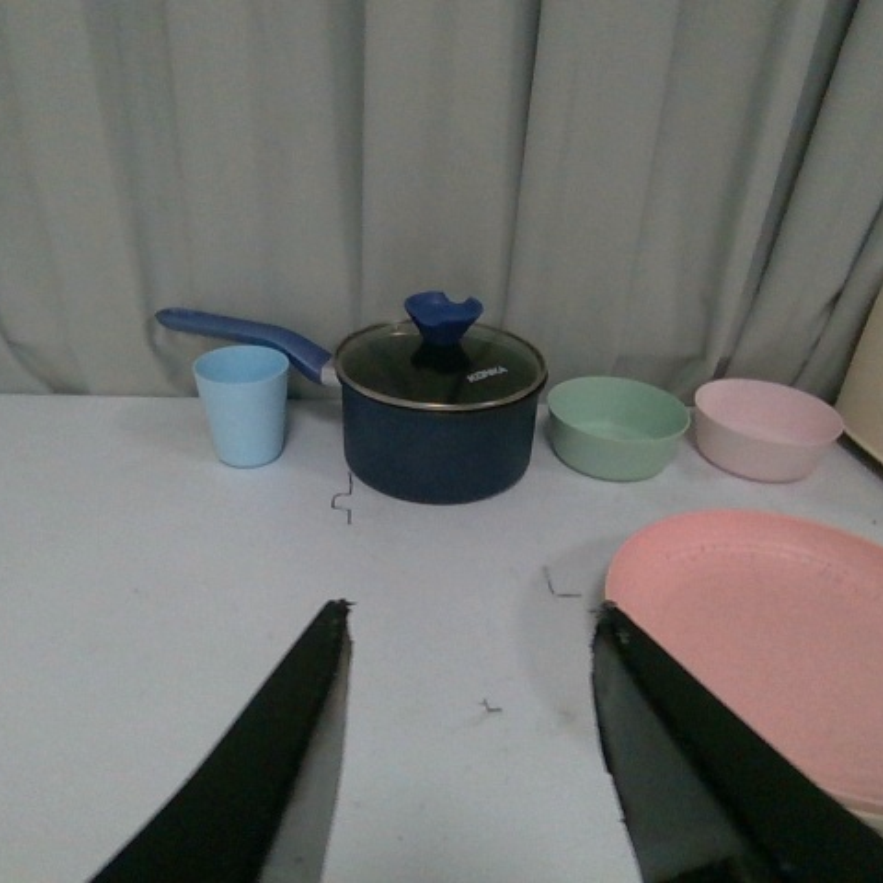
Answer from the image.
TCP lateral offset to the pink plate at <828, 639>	25.9 centimetres to the right
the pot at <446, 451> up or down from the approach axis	down
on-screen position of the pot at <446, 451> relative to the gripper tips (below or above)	above
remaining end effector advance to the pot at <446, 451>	38.9 centimetres
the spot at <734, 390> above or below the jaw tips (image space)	above
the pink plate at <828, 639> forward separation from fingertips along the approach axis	24.9 centimetres
